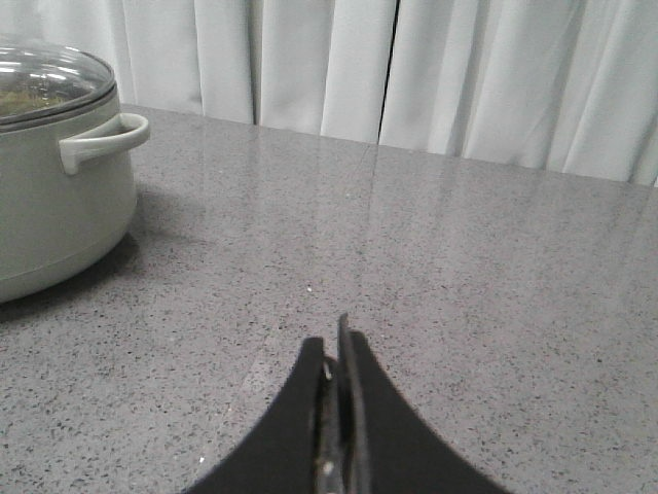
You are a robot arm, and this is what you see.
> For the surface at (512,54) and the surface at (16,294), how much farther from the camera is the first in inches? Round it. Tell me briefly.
Roughly 12 inches farther from the camera.
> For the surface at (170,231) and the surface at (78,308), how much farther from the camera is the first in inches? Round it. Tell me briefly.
Roughly 4 inches farther from the camera.
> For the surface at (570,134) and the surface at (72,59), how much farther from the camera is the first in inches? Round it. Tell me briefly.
Roughly 10 inches farther from the camera.
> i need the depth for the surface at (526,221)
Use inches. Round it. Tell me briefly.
Around 22 inches.
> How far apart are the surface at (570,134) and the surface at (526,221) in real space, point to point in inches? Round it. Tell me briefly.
The distance is about 8 inches.
